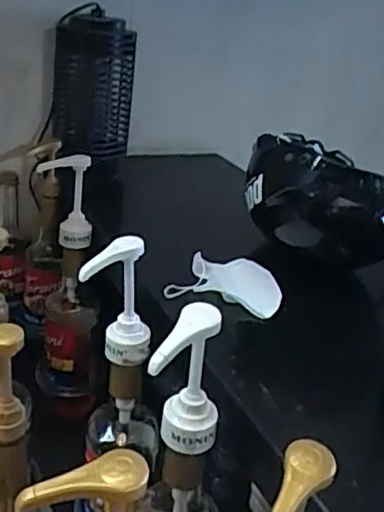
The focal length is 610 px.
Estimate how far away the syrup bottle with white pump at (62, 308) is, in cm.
85.2
